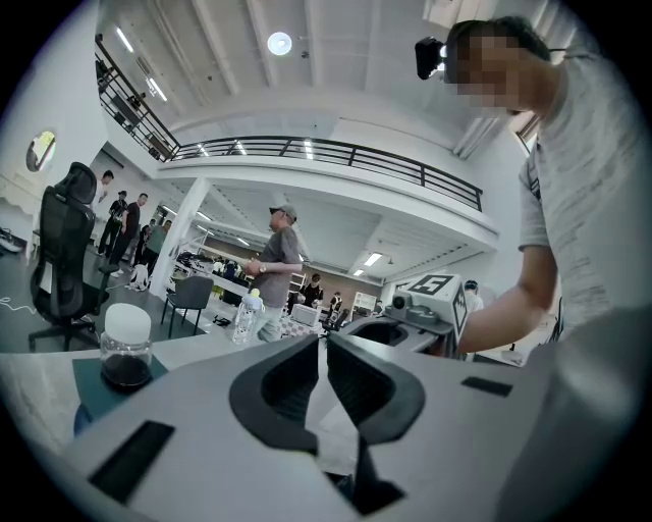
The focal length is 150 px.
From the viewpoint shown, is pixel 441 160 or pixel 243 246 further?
pixel 243 246

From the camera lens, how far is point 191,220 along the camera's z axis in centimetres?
228.9

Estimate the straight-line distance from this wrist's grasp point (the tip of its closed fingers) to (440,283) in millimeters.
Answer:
163

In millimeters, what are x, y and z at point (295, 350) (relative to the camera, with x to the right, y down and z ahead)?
(-17, 53, 82)

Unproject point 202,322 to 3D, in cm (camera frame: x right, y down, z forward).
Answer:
(-214.9, 110.4, 214.8)

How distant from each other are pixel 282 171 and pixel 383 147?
2.056 meters

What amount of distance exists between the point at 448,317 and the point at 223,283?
2.578 meters

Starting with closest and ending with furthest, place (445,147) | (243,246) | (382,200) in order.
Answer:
(382,200), (445,147), (243,246)

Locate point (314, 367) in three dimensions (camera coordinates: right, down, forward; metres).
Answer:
(-0.008, 0.077, 0.096)

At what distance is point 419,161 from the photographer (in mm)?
2453

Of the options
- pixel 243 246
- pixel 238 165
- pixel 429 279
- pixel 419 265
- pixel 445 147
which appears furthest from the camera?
pixel 243 246

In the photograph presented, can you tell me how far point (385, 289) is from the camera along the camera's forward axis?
5167mm

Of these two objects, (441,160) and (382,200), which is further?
(441,160)

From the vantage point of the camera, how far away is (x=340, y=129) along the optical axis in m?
2.734

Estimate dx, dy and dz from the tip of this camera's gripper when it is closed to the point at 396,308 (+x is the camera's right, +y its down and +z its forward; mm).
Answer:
(91, 15, 87)

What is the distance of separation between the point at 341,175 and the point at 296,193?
72.2cm

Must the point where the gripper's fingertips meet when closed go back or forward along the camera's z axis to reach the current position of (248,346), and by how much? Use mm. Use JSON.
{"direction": "forward", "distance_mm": 450}

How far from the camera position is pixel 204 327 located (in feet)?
6.603

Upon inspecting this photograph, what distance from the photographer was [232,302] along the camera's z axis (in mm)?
2423

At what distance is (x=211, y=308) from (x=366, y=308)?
15.237 feet

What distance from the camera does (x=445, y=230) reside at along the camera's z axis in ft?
6.328

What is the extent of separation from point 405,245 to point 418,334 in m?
3.631

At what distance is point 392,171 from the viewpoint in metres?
2.311

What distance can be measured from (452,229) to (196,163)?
15.818ft

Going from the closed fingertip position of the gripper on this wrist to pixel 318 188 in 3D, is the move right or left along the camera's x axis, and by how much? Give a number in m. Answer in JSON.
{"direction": "left", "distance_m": 0.109}

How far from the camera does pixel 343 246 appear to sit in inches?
171.08
